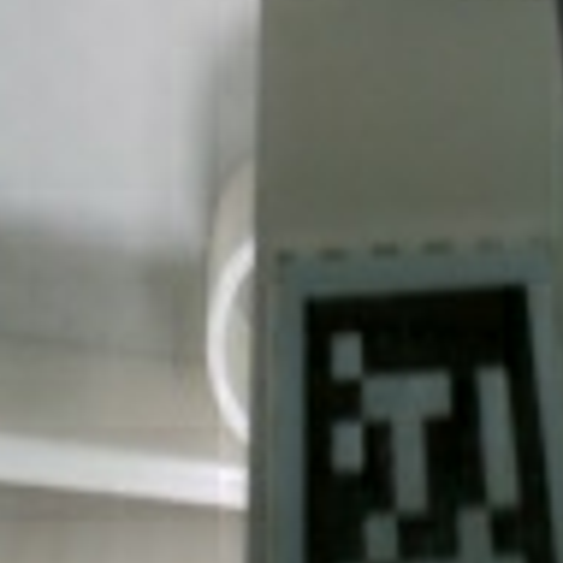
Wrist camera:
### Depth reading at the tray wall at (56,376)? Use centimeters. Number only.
22.9

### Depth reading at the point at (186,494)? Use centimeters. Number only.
22.2

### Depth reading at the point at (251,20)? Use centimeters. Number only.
21.9

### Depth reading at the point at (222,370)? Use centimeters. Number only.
21.4

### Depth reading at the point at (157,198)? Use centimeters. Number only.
22.9

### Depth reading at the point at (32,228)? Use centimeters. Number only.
22.9

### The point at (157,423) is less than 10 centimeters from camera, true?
No

